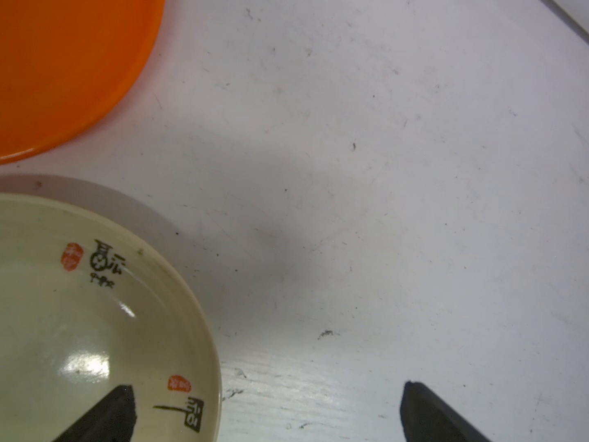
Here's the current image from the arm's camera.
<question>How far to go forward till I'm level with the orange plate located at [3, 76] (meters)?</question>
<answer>0.053</answer>
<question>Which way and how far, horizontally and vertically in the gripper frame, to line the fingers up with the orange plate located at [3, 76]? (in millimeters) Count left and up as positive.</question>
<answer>+98, +94</answer>
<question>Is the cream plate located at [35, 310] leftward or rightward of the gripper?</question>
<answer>left</answer>
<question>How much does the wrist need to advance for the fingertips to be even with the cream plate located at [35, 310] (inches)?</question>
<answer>0.9</answer>
